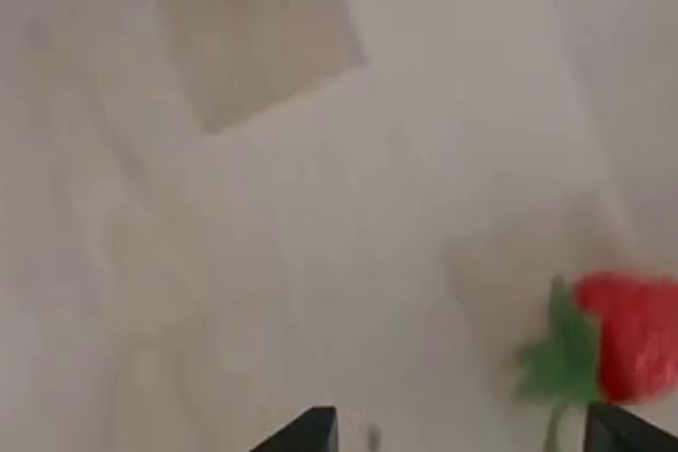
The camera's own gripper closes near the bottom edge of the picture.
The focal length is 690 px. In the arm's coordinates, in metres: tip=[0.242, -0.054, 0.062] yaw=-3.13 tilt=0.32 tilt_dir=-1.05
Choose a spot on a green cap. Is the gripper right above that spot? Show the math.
Green cap: pixel (567, 355)
Going straight down, the gripper lands at: (477, 367)
Offset right in the image ≈ 0.022 m
Offset up in the image ≈ 0.004 m
Image right, in the arm's axes = (cos(yaw), sin(yaw)) = (cos(-3.13), sin(-3.13)) = (-1.000, -0.012)
Image up, in the arm's axes = (-sin(yaw), cos(yaw)) = (0.012, -1.000)
Move = offset right * image right + offset up * image up = 0.022 * (-1.000, -0.012) + 0.004 * (0.012, -1.000) = (-0.022, -0.004) m
Target = tip + move = (0.242, -0.054) + (-0.022, -0.004) = (0.220, -0.058) m
Distance to move = sqrt((-0.022)^2 + (-0.004)^2) = 0.022 m
Lined up (within 0.02 m)? 0.022 >= 0.02, so no
